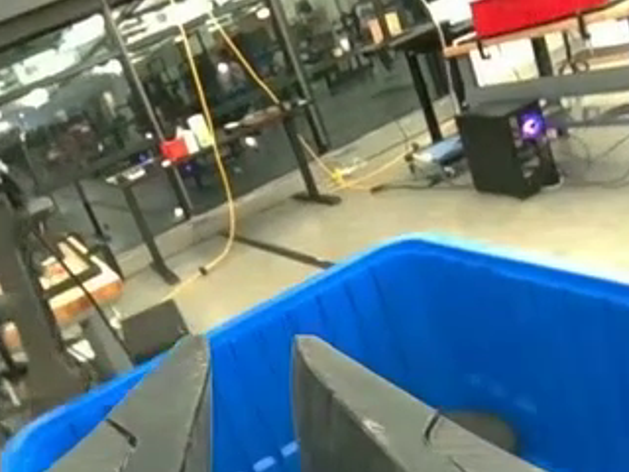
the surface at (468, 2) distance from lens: 3.77 m.
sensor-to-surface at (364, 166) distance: 5.29 m.
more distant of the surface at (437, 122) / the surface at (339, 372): The surface at (437, 122).
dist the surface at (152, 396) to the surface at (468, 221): 3.62 m.
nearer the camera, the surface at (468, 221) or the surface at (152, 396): The surface at (152, 396).
